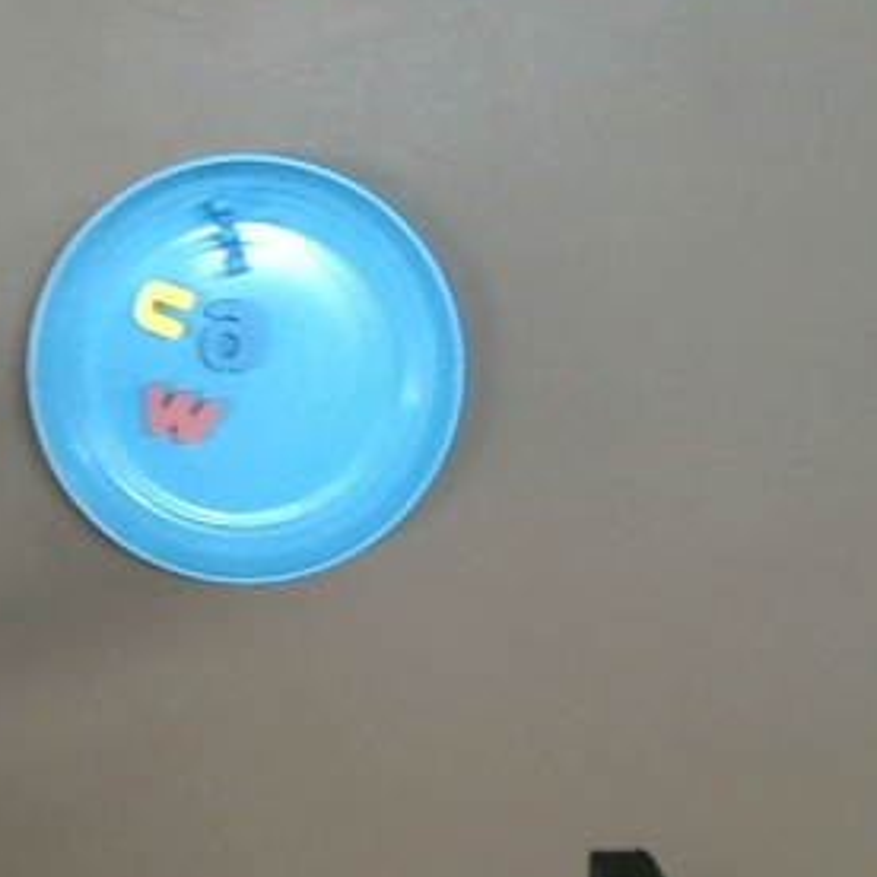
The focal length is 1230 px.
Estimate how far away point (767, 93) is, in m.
0.579
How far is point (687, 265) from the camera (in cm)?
59.1
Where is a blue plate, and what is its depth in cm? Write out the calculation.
Position in the image: (246, 338)
Opposite edges: (30, 370), (462, 370)
Size in the image = 462 − 30 = 432 px
True size ≈ 19.8 cm
Depth = focal length × true size / size in the image = 1230 × 19.8 / 432 = 56.4 cm
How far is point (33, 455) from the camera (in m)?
0.584
